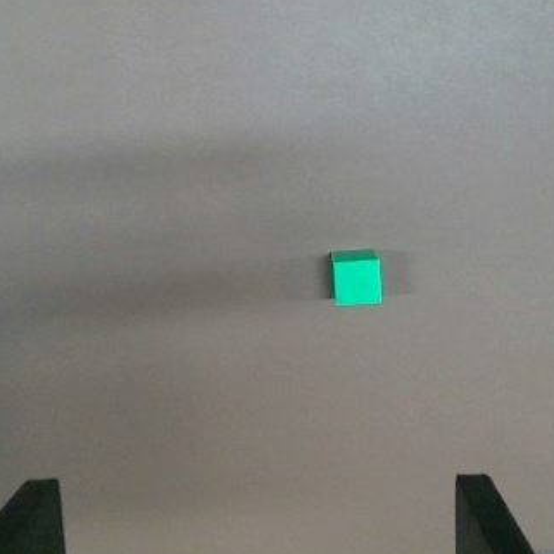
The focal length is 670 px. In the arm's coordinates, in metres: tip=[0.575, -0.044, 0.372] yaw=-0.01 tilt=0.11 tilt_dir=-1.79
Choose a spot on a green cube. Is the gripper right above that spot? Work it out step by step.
Green cube: pixel (356, 270)
Going straight down, the gripper lands at: (296, 216)
Error right in the image ~ 0.046 m
Error up in the image ~ -0.037 m
Image right, in the arm's axes = (cos(yaw), sin(yaw)) = (cos(-0.01), sin(-0.01)) = (1.000, -0.010)
Image up, in the arm's axes = (-sin(yaw), cos(yaw)) = (0.010, 1.000)
Move = error right * image right + error up * image up = 0.046 * (1.000, -0.010) + (-0.037) * (0.010, 1.000) = (0.046, -0.037) m
Goal = tip + move = (0.575, -0.044) + (0.046, -0.037) = (0.621, -0.081) m
Length of the move = sqrt(0.046**2 + (-0.037)**2) = 0.059 m
Lined up (within 0.02 m)? 0.059 >= 0.02, so no
